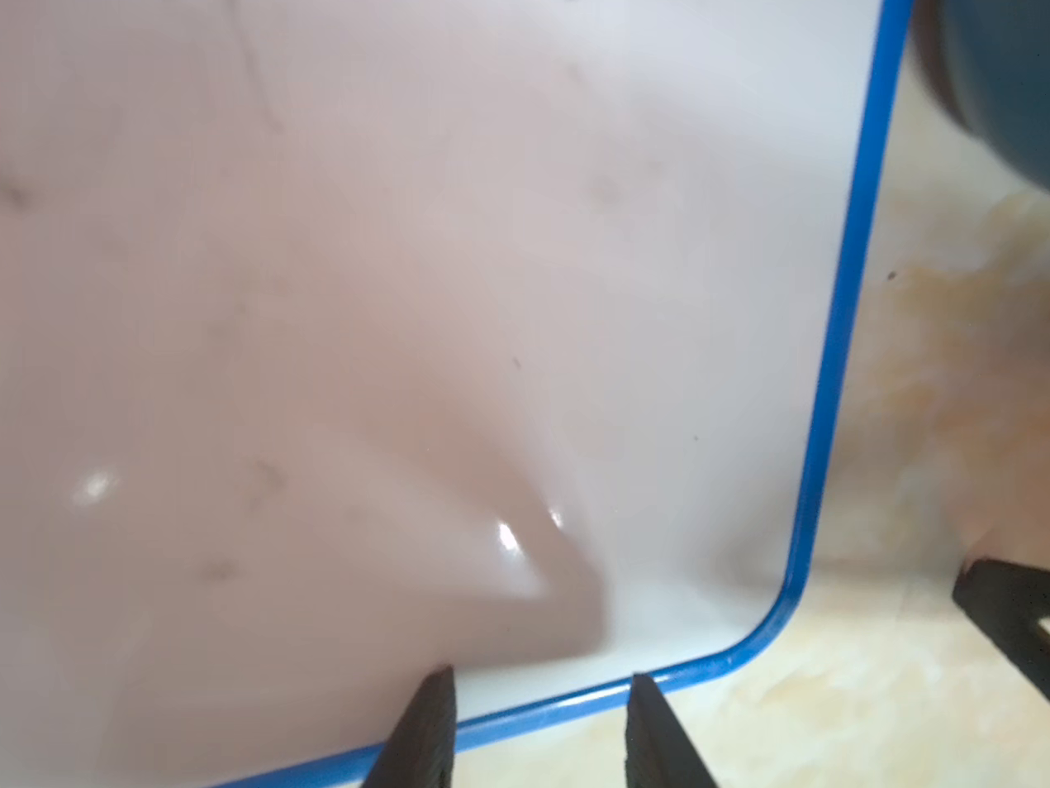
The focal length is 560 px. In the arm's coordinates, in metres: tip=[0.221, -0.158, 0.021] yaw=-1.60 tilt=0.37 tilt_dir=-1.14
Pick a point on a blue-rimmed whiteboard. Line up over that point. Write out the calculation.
Blue-rimmed whiteboard: at (272, 241)
Where the gripper would land: (526, 653)
Gap right in the image ≈ -0.034 m
Gap up in the image ≈ 0.071 m
Image right, in the arm's axes = (cos(yaw), sin(yaw)) = (cos(-1.60), sin(-1.60)) = (-0.029, -1.000)
Image up, in the arm's axes = (-sin(yaw), cos(yaw)) = (1.000, -0.029)
Move = gap right * image right + gap up * image up = -0.034 * (-0.029, -1.000) + 0.071 * (1.000, -0.029) = (0.072, 0.032) m
Target = tip + move = (0.221, -0.158) + (0.072, 0.032) = (0.293, -0.126) m
Distance to move = sqrt(0.072^2 + 0.032^2) = 0.079 m
Lined up to begin with (within 0.02 m)? 0.079 >= 0.02, so no
